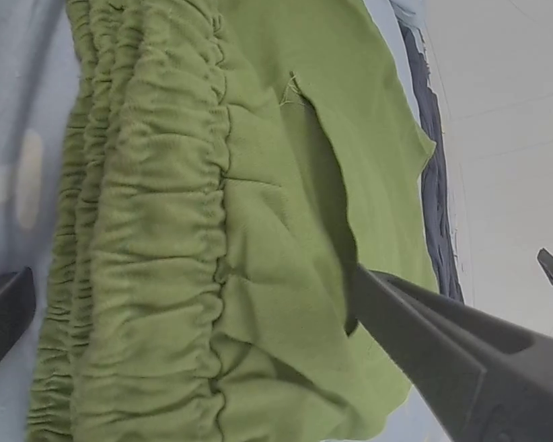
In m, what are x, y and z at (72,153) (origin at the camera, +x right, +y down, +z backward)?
(-0.054, -0.016, -0.082)

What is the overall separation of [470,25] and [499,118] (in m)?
0.33

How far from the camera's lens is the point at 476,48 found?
3.217 ft

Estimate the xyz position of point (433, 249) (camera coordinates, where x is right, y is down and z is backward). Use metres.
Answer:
(0.249, 0.053, -0.566)

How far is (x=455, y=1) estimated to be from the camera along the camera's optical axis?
3.328ft

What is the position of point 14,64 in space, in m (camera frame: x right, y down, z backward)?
(-0.065, -0.036, -0.065)

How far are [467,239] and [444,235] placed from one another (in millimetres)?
351

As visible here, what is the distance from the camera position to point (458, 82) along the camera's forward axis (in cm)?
101.3

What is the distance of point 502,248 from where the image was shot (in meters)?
0.92

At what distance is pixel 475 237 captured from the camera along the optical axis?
961 millimetres

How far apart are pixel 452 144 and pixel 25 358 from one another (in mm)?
1139

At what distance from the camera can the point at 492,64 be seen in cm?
95.2

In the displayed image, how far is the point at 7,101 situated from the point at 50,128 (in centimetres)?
1.4

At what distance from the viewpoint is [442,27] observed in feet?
3.42

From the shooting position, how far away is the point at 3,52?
62mm

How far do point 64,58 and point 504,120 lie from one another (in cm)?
114.6

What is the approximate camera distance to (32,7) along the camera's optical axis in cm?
6.7
